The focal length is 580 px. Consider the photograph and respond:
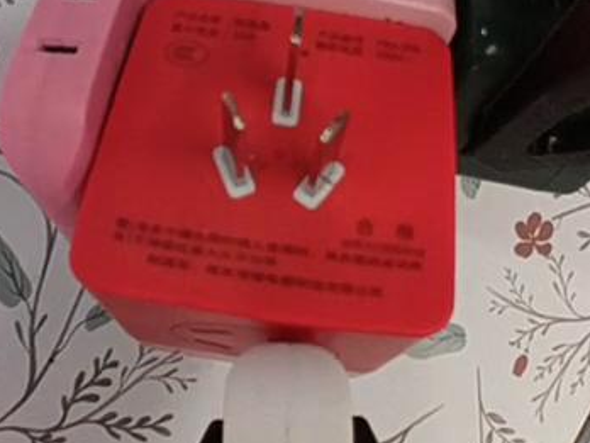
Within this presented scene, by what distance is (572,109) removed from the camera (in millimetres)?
100

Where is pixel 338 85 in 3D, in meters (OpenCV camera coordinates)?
(0.008, -0.024, 0.099)

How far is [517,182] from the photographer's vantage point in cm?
14.7

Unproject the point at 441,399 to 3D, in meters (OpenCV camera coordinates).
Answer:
(0.052, 0.065, 0.197)

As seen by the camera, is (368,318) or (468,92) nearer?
(368,318)

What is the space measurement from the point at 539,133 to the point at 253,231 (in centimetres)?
6.5

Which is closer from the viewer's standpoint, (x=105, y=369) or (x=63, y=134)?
(x=63, y=134)

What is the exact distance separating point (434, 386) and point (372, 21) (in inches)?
5.48

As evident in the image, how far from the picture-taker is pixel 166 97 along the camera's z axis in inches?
3.73

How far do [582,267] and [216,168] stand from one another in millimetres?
176

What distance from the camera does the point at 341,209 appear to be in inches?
3.56

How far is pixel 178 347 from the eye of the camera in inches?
4.61

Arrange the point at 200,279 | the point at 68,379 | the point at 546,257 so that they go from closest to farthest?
the point at 200,279
the point at 68,379
the point at 546,257

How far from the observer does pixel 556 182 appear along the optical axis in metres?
0.147

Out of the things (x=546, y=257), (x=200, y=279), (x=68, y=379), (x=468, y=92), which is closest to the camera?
(x=200, y=279)

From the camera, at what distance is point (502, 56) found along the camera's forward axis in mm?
111

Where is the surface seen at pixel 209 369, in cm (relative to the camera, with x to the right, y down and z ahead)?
(-2.9, 5.0, 19.1)

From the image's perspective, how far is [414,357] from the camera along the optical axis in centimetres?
19.9

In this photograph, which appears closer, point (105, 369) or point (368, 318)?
point (368, 318)

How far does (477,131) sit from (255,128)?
0.058 m

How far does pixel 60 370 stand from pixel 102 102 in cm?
12.8

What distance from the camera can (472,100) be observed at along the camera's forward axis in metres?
0.120
